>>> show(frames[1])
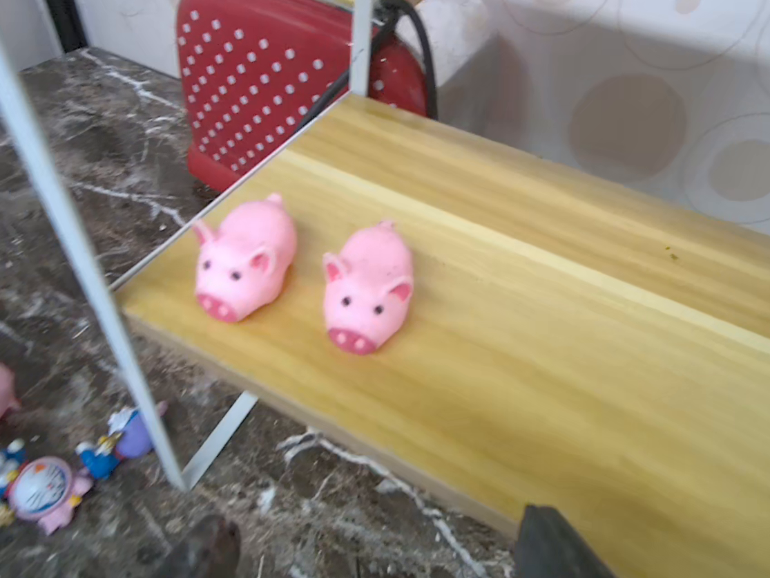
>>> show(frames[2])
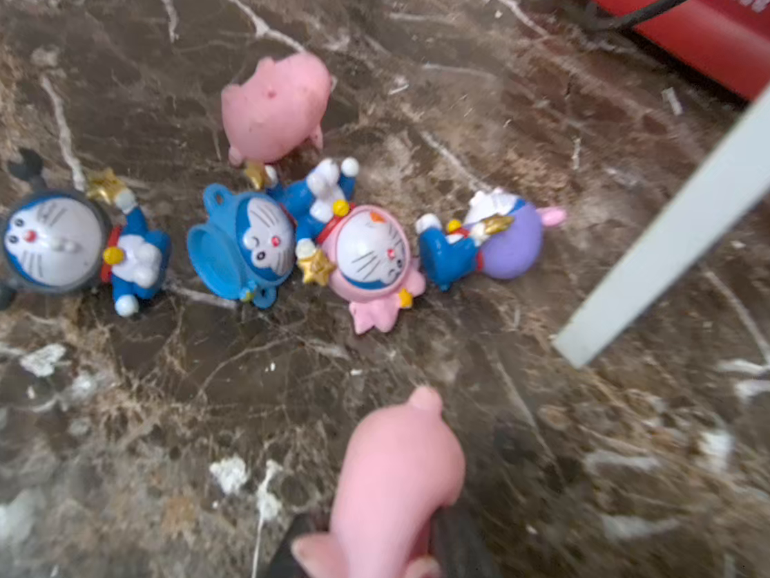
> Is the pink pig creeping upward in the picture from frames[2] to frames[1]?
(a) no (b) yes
(a) no
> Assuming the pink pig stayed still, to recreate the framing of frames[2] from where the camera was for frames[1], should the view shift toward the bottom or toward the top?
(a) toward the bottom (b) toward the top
(a) toward the bottom
